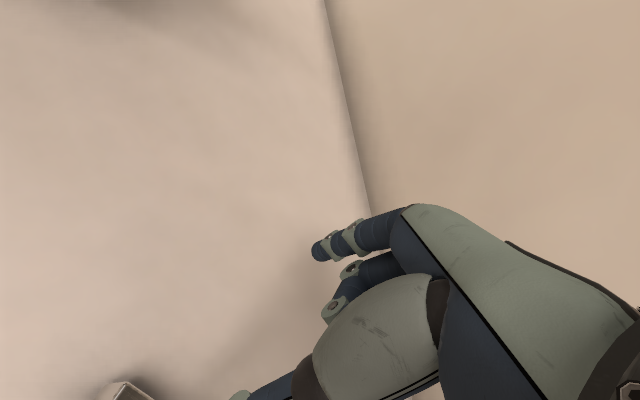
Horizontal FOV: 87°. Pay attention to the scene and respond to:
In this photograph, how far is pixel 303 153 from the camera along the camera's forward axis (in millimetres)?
311

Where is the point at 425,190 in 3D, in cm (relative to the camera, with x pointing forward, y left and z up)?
(32.8, -10.4, 0.9)

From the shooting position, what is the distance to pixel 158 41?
23.0 centimetres

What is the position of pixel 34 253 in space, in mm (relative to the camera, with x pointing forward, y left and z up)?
(139, 118, -22)

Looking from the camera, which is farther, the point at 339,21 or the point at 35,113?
the point at 339,21

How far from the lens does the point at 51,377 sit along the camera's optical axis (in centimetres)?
12.9

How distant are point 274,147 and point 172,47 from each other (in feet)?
0.337

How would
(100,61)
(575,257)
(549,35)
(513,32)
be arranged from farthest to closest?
(513,32) → (549,35) → (575,257) → (100,61)

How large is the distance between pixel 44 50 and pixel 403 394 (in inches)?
8.75

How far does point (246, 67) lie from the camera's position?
295 millimetres

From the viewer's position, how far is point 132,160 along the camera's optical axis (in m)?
0.185

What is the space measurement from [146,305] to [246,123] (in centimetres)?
15.5

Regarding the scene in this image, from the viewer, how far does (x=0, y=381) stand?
11.9 cm

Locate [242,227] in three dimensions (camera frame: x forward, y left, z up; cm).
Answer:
(22.5, 5.2, -1.9)

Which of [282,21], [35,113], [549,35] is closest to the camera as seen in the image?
[35,113]

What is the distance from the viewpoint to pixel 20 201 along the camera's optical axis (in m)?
0.142

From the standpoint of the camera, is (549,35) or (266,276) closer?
(266,276)

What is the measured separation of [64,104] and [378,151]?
0.932ft

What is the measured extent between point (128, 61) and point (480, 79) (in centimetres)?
29.1

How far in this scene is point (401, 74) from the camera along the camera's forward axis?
376 mm

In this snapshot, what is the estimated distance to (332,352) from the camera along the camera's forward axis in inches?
3.20

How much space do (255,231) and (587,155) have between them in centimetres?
25.0

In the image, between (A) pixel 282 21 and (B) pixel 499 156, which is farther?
(A) pixel 282 21
